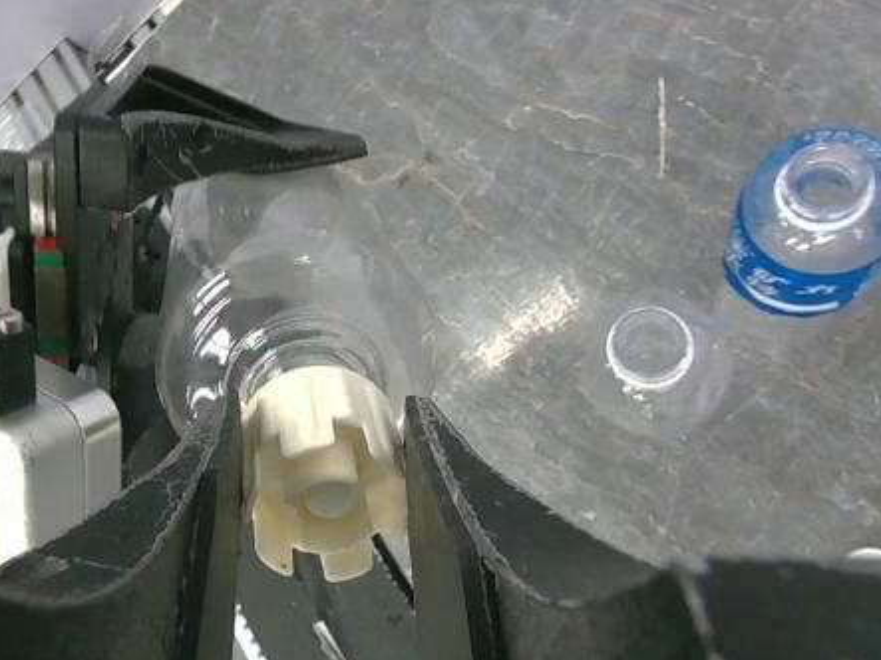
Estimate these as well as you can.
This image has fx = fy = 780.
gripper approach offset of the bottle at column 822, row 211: 12.7 centimeters
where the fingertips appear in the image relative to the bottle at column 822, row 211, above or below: below
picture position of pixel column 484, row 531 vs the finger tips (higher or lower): lower
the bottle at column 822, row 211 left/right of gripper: right
